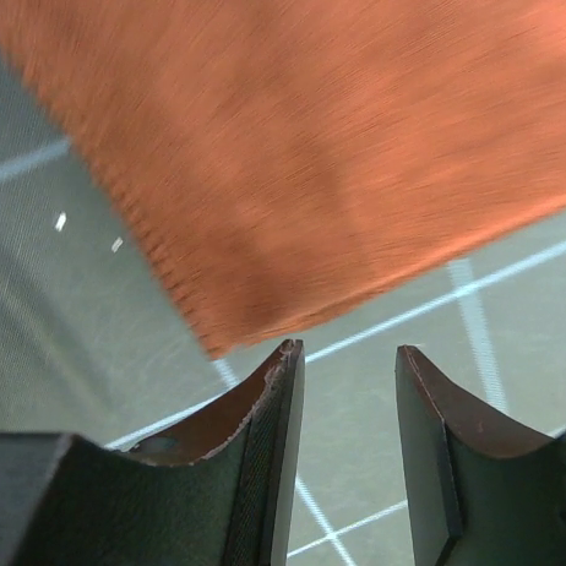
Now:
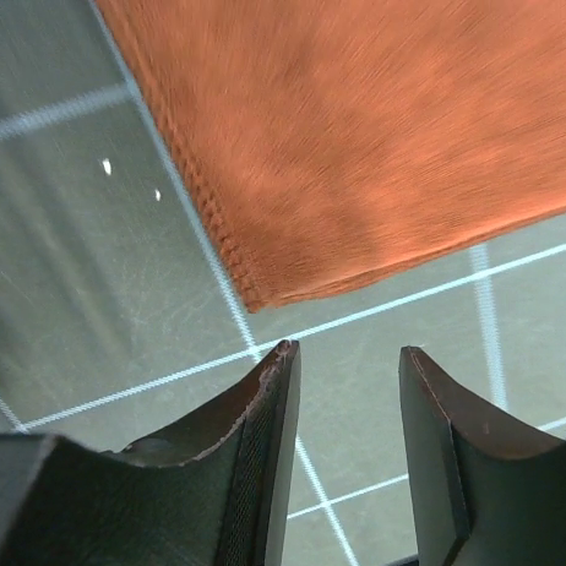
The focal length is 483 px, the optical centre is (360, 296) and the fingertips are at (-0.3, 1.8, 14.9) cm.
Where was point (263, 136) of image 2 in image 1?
[208, 176]
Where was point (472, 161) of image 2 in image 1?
[434, 178]
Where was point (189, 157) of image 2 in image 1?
[133, 201]
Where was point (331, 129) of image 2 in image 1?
[277, 162]
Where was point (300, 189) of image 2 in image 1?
[253, 225]
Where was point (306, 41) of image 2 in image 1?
[242, 73]
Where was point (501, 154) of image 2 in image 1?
[465, 169]
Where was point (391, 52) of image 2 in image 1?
[331, 78]
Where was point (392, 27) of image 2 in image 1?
[329, 53]
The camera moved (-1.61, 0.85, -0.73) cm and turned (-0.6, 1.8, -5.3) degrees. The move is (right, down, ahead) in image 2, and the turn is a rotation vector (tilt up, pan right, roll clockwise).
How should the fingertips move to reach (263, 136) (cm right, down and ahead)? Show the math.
Same point in image 1: (208, 176)
Lens distortion: small
With the camera's turn undone = (208, 176) rotated by (0.6, -1.8, 5.3) degrees = (203, 155)
Shift in x = 203 - 263 = -60 px
Pixels from centre = 203 - 360 = -157 px
Depth = (focal length × move right - pixels from centre × move ahead) / shift = (483 × (-1.61) - (-157) × (-0.73)) / (-60) = (-777.63 - 114.61) / (-60) = -892.24 / (-60) = 14.9 cm
Right of the camera = (x - centre x) × depth / focal length = (263 - 360) × 14.9 / 483 = -3.0 cm
Down from the camera = (y - centre y) × depth / focal length = (136 - 296) × 14.9 / 483 = -4.9 cm
From the fingertips = (right, down, depth) - fingertips = (-3.0, -4.9, 14.9) - (-0.3, 1.8, 14.9) = (-2.7, -6.7, 0.0) cm
Between the fingers? no
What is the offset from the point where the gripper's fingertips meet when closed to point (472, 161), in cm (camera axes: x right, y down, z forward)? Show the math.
Same point in image 1: (434, 178)
Lens distortion: small
With the camera's turn undone = (434, 178) rotated by (0.6, -1.8, 5.3) degrees = (430, 180)
Shift in x = 430 - 472 = -42 px
Pixels from centre = 430 - 360 = 70 px
Depth = (focal length × move right - pixels from centre × move ahead) / shift = (483 × (-1.61) - 70 × (-0.73)) / (-42) = (-777.63 - (-51.1)) / (-42) = -726.53 / (-42) = 17.3 cm
Right of the camera = (x - centre x) × depth / focal length = (472 - 360) × 17.3 / 483 = 4.0 cm
Down from the camera = (y - centre y) × depth / focal length = (161 - 296) × 17.3 / 483 = -4.8 cm
From the fingertips = (right, down, depth) - fingertips = (4.0, -4.8, 17.3) - (-0.3, 1.8, 14.9) = (4.3, -6.6, 2.4) cm
Between the fingers? no
